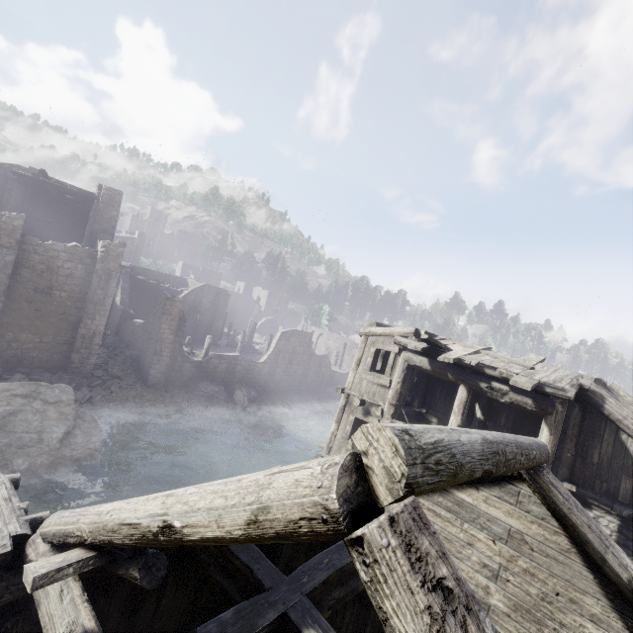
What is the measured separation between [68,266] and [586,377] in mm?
25898

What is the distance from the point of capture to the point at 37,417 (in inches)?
541

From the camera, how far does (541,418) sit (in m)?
10.1

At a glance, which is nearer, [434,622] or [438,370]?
[434,622]

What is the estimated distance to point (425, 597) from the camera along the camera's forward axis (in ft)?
4.45

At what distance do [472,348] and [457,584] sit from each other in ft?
34.0

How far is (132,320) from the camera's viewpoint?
2892cm

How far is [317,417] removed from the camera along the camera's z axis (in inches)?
1254

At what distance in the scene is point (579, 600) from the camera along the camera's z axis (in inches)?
171

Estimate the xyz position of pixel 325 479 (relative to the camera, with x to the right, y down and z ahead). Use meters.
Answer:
(0.05, 0.90, 1.76)

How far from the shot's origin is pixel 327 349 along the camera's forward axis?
167 feet

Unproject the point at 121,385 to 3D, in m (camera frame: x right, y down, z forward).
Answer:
(-14.19, 4.99, 22.98)

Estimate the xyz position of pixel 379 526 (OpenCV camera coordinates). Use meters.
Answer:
(0.30, 1.02, 1.53)

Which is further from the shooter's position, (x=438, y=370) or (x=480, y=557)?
(x=438, y=370)

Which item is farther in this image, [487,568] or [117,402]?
[117,402]

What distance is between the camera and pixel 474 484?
544cm

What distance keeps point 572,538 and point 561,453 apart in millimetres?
6268

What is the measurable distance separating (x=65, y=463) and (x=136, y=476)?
10.2 feet

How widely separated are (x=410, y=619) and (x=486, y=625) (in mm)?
329

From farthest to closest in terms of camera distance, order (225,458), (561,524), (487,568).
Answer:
(225,458) → (487,568) → (561,524)

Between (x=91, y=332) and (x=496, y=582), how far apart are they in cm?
2357

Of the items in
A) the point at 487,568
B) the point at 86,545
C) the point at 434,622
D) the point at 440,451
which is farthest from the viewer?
the point at 487,568

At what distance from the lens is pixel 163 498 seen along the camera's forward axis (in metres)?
2.76
